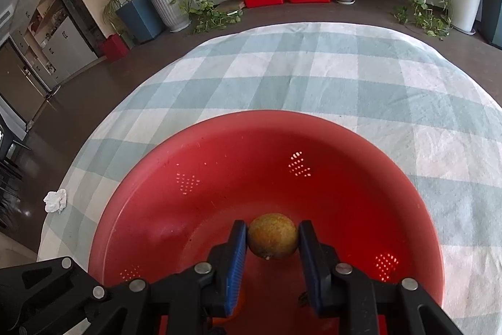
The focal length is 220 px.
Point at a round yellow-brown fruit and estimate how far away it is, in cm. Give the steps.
Pixel: (272, 235)
Opposite edges: (272, 212), (272, 258)
Size in the image = 258 - 212 = 46 px
True size ≈ 2.4 cm
Distance = focal length · true size / size in the image = 220 · 2.4 / 46 = 11.5 cm
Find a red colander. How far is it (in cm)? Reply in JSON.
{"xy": [154, 209], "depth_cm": 14.2}
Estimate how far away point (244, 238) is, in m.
0.11
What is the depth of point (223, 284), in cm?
7.0
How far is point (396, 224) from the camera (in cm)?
8.9
